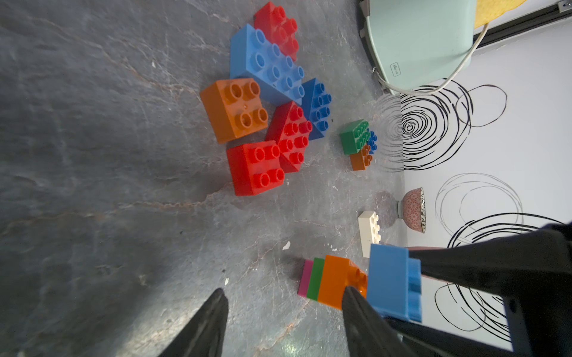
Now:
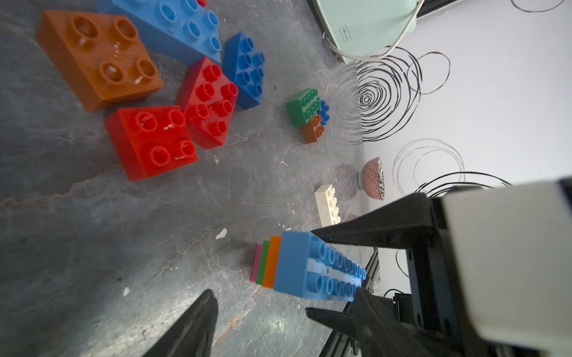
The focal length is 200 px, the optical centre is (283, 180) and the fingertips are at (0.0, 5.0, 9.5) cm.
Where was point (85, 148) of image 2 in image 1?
[215, 169]
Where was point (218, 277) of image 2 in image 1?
[281, 284]
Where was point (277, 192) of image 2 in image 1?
[328, 213]
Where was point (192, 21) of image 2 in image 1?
[287, 75]
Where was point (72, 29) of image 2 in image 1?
[230, 93]
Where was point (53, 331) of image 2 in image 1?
[188, 301]
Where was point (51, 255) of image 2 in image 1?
[192, 245]
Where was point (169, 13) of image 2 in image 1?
[276, 72]
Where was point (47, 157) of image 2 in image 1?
[196, 175]
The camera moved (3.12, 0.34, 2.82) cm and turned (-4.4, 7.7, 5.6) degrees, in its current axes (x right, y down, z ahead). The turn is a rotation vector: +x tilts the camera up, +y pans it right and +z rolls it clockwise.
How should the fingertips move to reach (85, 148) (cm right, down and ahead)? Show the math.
In image 1: (215, 169)
Lens distortion: small
Without the rotation = (215, 169) rotated by (4.4, -7.7, -5.6) degrees = (181, 161)
Disparity in x = 181 - 85 = 96 px
Pixels from centre = 181 - 283 = -102 px
Depth = (focal length * move right - pixels from centre * move ahead) / disparity = (200 * 3.12 - (-102) * 2.82) / 96 = (624 - (-287.64)) / 96 = 911.64 / 96 = 9.5 cm
Right of the camera = (x - centre x) * depth / focal length = (85 - 283) * 9.5 / 200 = -9.4 cm
Down from the camera = (y - centre y) * depth / focal length = (148 - 180) * 9.5 / 200 = -1.5 cm
Offset = (right, down, depth) - fingertips = (-9.4, -1.5, 9.5) - (0.0, 5.0, 9.5) = (-9.4, -6.5, 0.0) cm
Between the fingers? no
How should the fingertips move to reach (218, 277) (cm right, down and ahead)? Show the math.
In image 1: (281, 284)
Lens distortion: small
Without the rotation = (281, 284) rotated by (4.4, -7.7, -5.6) degrees = (264, 267)
Disparity in x = 264 - 218 = 46 px
Pixels from centre = 264 - 283 = -19 px
Depth = (focal length * move right - pixels from centre * move ahead) / disparity = (200 * 3.12 - (-19) * 2.82) / 46 = (624 - (-53.58)) / 46 = 677.58 / 46 = 14.7 cm
Right of the camera: about -4.8 cm
Down from the camera: about 6.7 cm
Offset = (right, down, depth) - fingertips = (-4.8, 6.7, 14.7) - (0.0, 5.0, 9.5) = (-4.8, 1.7, 5.2) cm
Between the fingers? no
